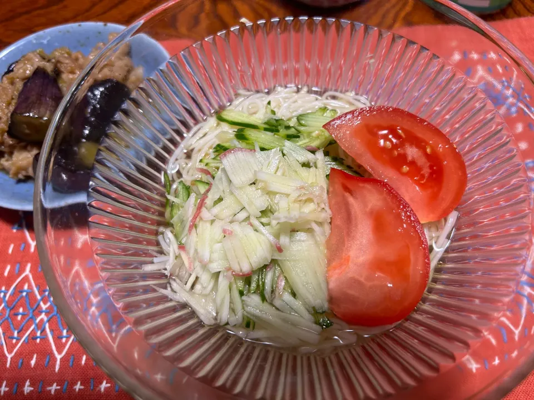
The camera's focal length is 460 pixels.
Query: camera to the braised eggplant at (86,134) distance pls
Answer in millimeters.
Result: The depth is 201 mm.
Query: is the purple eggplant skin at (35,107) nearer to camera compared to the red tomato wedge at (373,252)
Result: No
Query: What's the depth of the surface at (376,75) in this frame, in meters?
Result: 0.24 m, roughly.
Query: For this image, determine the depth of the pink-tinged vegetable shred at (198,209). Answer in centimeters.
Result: 20 cm from the camera.
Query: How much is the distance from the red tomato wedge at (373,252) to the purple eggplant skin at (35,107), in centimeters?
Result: Approximately 21 cm.
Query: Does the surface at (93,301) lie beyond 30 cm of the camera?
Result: No
